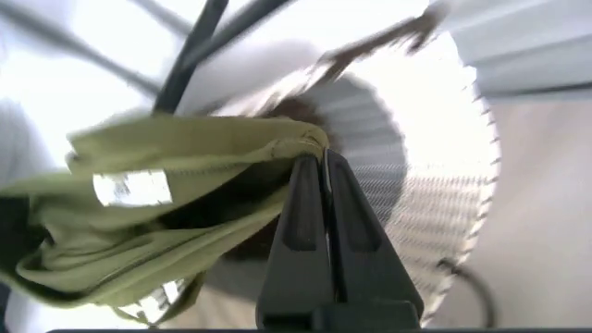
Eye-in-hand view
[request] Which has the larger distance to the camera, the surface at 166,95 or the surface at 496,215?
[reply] the surface at 496,215
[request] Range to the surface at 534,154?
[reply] ~86.3 cm
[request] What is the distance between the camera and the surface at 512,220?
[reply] ~84.2 cm
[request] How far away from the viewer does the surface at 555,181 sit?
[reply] ~80.4 cm
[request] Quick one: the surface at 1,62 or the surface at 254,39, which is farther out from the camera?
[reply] the surface at 254,39
